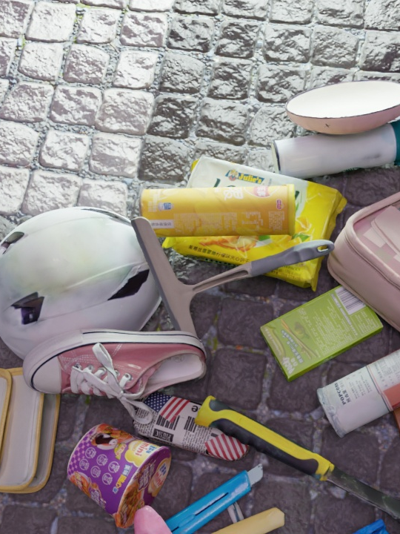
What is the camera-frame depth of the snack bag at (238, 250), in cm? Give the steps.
Edges: (185, 186), (334, 227)
Real size across the line of sight: about 22.9 cm
Apparent size = sqrt((334 - 185)^2 + (227 - 186)^2) = 155 px
Focal length: about 680 px
Depth = focal length * real size / apparent size = 680 * 22.9 / 155 = 100.5 cm
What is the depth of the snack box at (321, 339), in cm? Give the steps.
Edges: (277, 362), (372, 310)
Real size across the line of sight: about 15.5 cm
Apparent size = sqrt((372 - 277)^2 + (362 - 310)^2) = 108 px
Depth = focal length * real size / apparent size = 680 * 15.5 / 108 = 97.6 cm
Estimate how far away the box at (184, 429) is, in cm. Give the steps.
Edges: (133, 421), (244, 455)
Real size across the line of sight: about 15.7 cm
Apparent size = sqrt((244 - 133)^2 + (455 - 421)^2) = 116 px
Depth = focal length * real size / apparent size = 680 * 15.7 / 116 = 92.0 cm
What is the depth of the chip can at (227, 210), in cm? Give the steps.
Edges: (141, 213), (295, 209)
Real size across the line of sight: about 21.4 cm
Apparent size = sqrt((295 - 141)^2 + (213 - 209)^2) = 154 px
Depth = focal length * real size / apparent size = 680 * 21.4 / 154 = 94.5 cm
